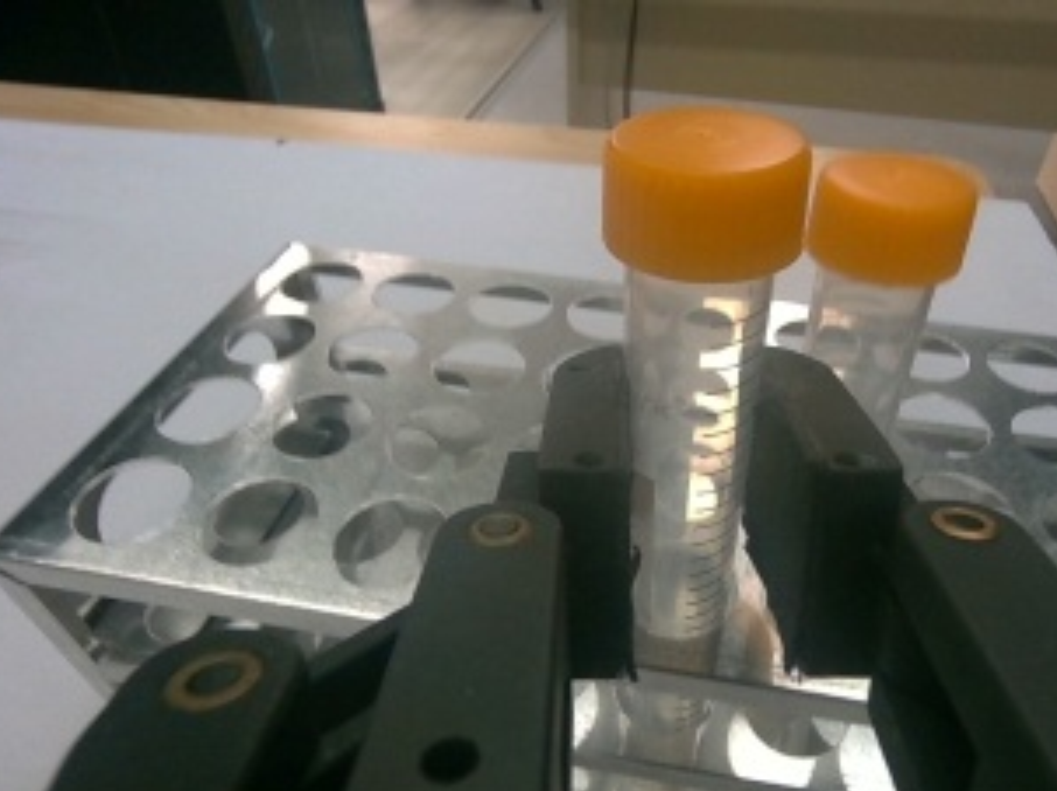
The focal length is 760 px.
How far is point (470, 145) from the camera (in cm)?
46.9
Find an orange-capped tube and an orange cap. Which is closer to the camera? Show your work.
Orange-capped tube: at (894, 201), depth: about 9.5 cm
Orange cap: at (701, 166), depth: about 6.5 cm
Compare the depths: 6.5 < 9.5
Closer: orange cap
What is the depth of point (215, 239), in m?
0.336
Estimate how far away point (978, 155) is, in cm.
213.4
